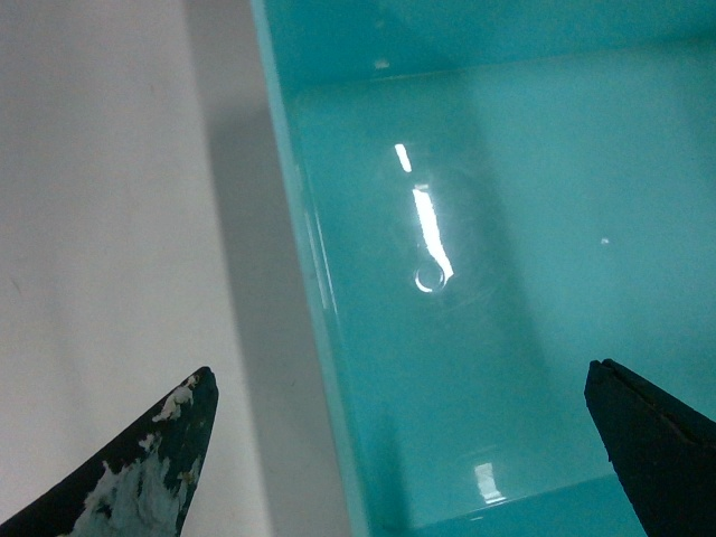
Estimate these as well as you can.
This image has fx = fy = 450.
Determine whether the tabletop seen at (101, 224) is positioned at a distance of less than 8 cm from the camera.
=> No.
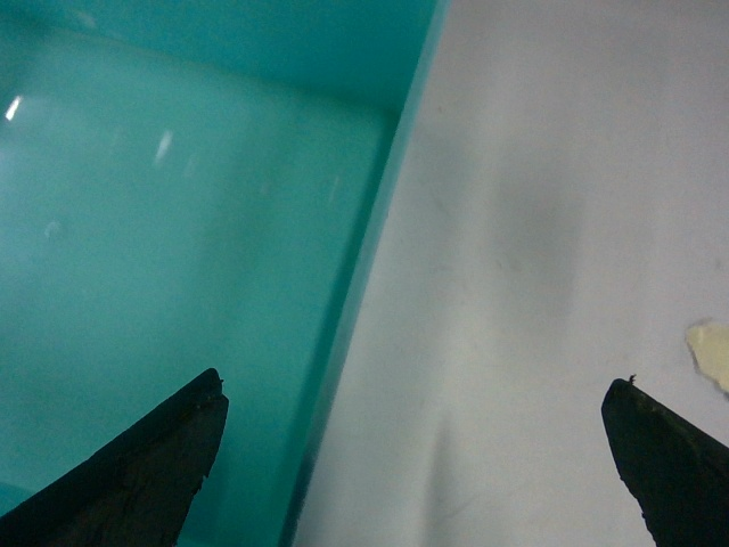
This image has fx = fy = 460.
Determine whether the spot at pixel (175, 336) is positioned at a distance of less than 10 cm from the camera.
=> No.
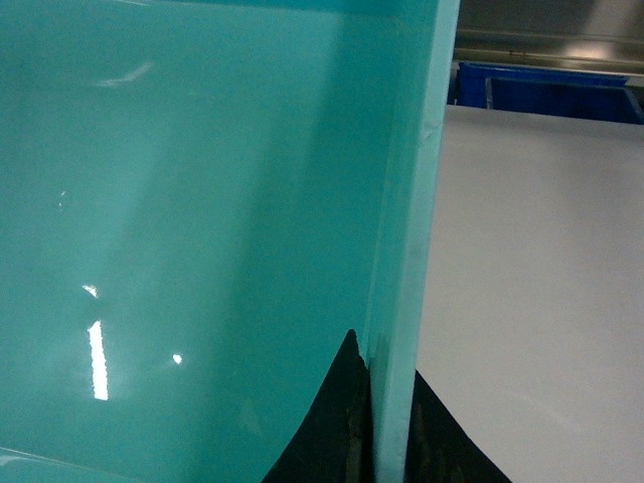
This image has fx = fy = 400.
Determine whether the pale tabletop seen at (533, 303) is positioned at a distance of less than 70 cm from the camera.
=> Yes.
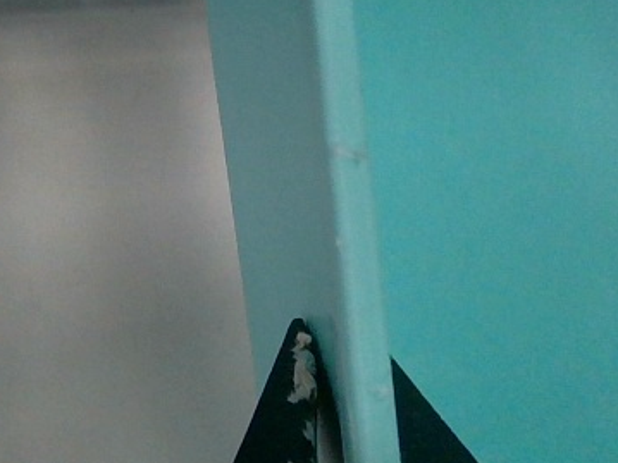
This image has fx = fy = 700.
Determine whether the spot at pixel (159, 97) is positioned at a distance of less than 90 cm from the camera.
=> Yes.
